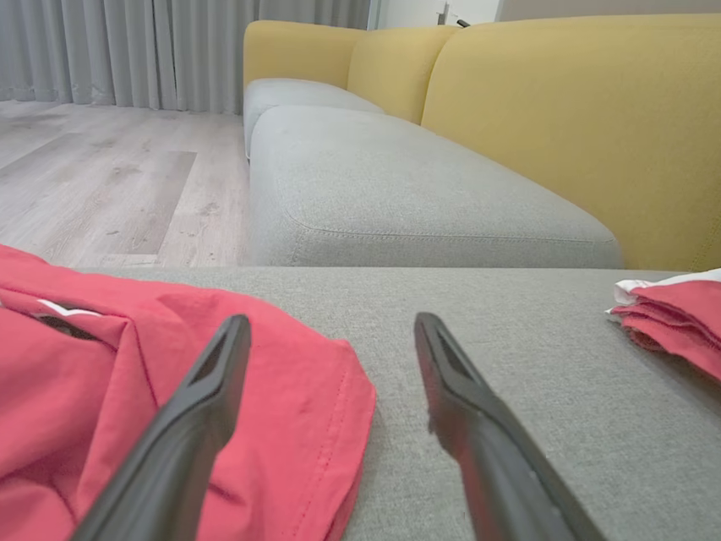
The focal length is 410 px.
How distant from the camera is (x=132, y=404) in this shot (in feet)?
0.46

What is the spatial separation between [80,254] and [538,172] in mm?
1130

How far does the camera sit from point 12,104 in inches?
102.86

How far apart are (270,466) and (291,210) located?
45.8cm

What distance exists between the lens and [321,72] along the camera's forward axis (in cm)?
253.8

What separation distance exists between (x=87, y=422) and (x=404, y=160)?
71.1cm

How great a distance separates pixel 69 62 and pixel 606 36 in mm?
3339

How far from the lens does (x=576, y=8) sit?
4.218ft

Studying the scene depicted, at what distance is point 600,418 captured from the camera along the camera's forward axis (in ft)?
0.69

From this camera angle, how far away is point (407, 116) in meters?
1.62

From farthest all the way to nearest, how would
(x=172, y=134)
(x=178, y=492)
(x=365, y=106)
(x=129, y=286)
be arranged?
(x=172, y=134), (x=365, y=106), (x=129, y=286), (x=178, y=492)

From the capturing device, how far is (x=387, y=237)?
55.1 cm

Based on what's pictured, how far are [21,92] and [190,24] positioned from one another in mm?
1300

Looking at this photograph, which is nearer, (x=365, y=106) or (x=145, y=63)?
(x=365, y=106)

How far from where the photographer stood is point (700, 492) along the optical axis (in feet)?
0.59

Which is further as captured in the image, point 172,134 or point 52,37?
point 52,37

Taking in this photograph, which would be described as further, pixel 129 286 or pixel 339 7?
pixel 339 7

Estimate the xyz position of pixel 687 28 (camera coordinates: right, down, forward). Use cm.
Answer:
(52.0, -38.6, 68.8)

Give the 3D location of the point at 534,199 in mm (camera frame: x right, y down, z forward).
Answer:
(279, -113, 691)

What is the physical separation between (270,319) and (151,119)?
2.99 metres

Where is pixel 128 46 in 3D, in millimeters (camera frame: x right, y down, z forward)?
(-1636, -1588, 2851)

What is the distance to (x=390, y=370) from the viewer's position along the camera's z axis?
0.739ft

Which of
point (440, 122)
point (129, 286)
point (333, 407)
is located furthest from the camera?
point (440, 122)
